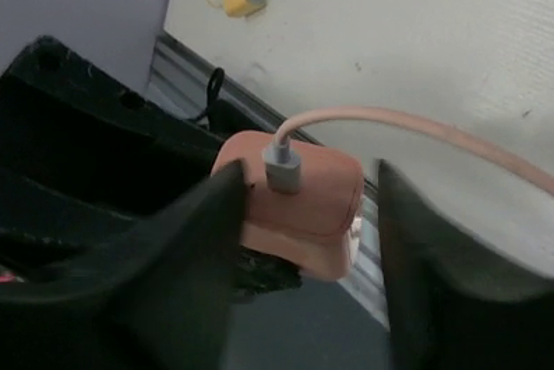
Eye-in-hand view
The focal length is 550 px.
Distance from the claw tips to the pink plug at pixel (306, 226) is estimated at 0.6 inches.
